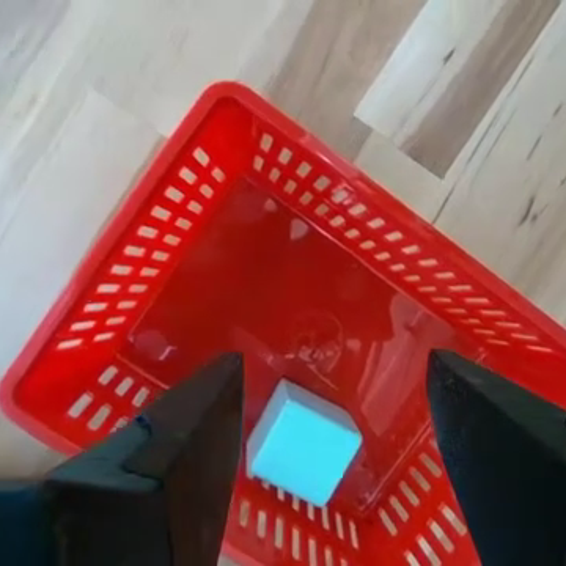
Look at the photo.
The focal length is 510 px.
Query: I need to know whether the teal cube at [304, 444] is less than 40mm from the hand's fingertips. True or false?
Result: False.
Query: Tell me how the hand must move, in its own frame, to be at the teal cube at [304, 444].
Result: Left 8mm, down 57mm, forward 53mm.
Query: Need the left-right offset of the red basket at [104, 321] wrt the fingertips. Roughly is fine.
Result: Left 74mm.
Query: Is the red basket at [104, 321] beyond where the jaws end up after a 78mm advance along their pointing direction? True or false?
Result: False.
